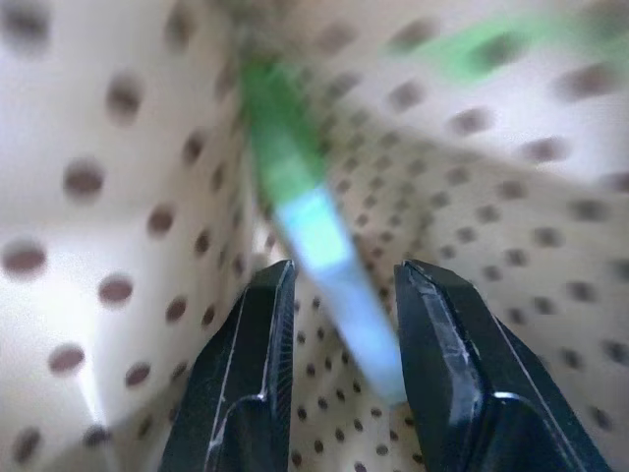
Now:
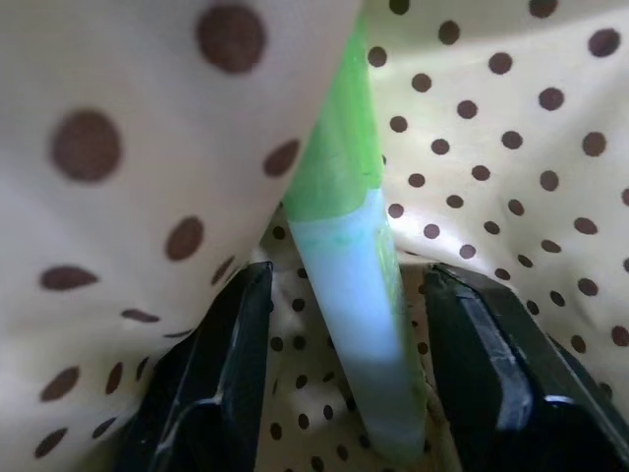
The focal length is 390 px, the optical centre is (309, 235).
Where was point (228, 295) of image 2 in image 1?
on the gripper
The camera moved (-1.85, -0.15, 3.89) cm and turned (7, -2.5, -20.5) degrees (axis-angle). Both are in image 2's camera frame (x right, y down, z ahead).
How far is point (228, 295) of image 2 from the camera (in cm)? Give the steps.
In image 1: it moves with the camera, so can't triangulate
Estimated depth ~ 7.6 cm
